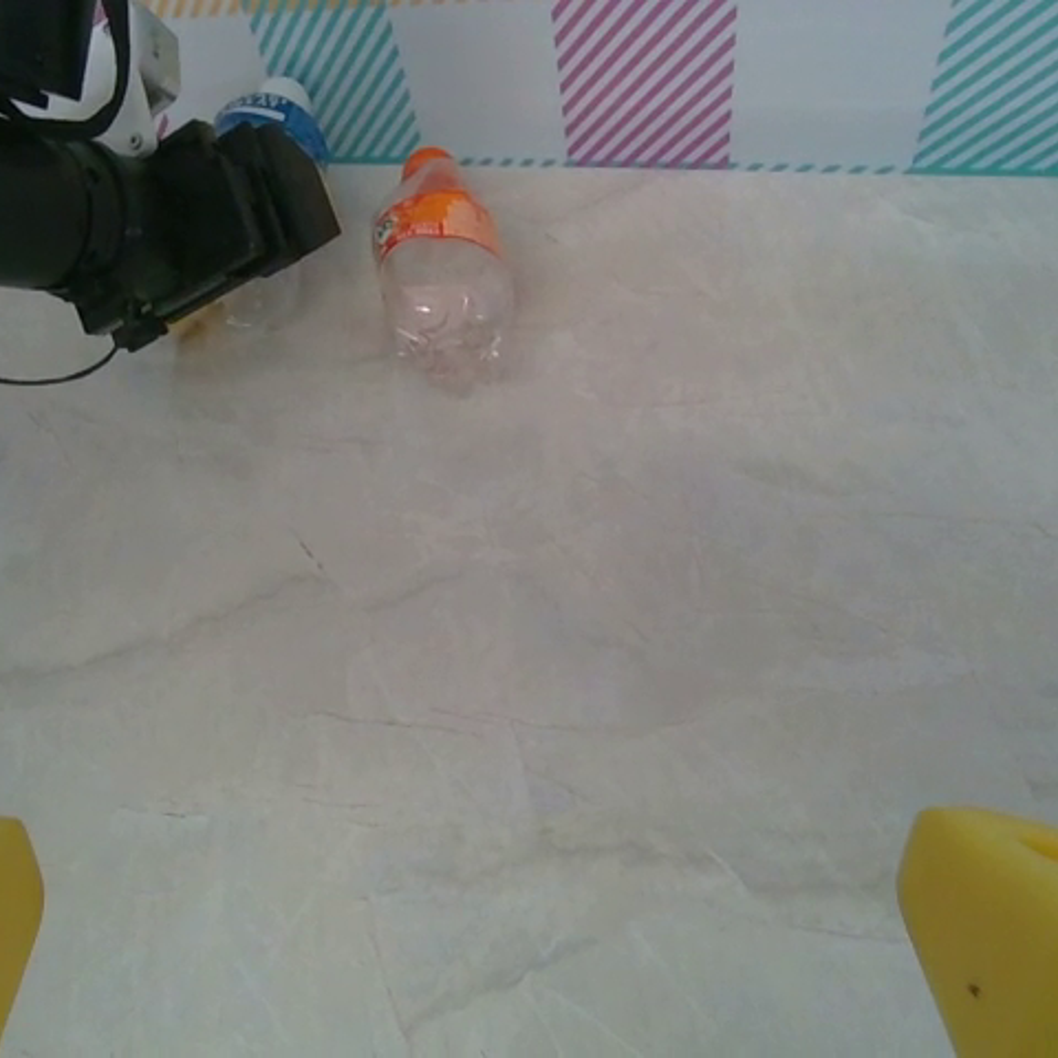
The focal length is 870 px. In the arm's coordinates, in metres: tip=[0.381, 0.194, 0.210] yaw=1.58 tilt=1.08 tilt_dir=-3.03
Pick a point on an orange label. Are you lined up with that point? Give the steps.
Orange label: pixel (435, 214)
Going straight down, the gripper lands at: (593, 1031)
Error right in the picture ≈ -0.034 m
Error up in the picture ≈ 0.307 m
Picture right, in the arm's axes = (cos(yaw), sin(yaw)) = (cos(1.58), sin(1.58)) = (-0.009, 1.000)
Picture up, in the arm's axes = (-sin(yaw), cos(yaw)) = (-1.000, -0.009)
Move = error right × picture right + error up × picture up = -0.034 × (-0.009, 1.000) + 0.307 × (-1.000, -0.009) = (-0.307, -0.037) m
New position = tip + move = (0.381, 0.194) + (-0.307, -0.037) = (0.074, 0.157) m
Distance to move = √((-0.307)² + (-0.037)²) = 0.309 m
Lined up (within 0.02 m)? 0.309 ≥ 0.02, so no
